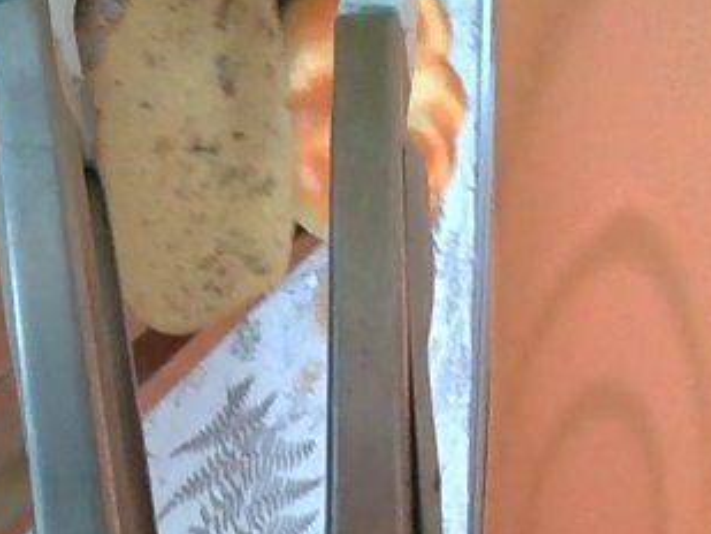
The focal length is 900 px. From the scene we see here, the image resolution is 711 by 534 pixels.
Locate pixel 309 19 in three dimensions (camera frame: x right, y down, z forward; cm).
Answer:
(-1.6, -7.9, 30.1)

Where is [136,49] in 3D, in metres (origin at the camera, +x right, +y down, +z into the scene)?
(-0.058, -0.057, 0.239)

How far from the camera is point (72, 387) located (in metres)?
0.072

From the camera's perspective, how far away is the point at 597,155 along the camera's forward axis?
49.5 centimetres

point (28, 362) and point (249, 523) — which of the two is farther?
point (249, 523)

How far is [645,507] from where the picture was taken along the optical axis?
1.823 feet

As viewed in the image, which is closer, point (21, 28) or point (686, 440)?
point (21, 28)

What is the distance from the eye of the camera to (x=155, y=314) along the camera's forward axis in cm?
26.4

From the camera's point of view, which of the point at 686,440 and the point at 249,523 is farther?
the point at 686,440

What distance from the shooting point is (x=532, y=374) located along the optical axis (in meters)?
0.567

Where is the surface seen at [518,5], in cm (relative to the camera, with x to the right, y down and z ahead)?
(8.0, -13.1, 48.6)

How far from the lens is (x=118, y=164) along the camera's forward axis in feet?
0.787

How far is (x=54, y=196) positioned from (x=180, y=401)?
0.249 m

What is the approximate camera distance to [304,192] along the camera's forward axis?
316 mm

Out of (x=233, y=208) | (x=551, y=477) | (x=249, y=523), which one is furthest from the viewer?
(x=551, y=477)

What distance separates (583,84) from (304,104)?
0.741 feet

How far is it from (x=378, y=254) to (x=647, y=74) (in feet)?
1.378

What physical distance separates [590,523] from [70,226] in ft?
1.838

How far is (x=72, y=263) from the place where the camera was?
2.97 inches

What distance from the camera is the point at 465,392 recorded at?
523mm

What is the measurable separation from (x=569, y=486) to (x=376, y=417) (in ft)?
1.767

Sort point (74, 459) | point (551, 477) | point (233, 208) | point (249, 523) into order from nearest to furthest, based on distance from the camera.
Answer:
point (74, 459) < point (233, 208) < point (249, 523) < point (551, 477)

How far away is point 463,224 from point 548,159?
68mm
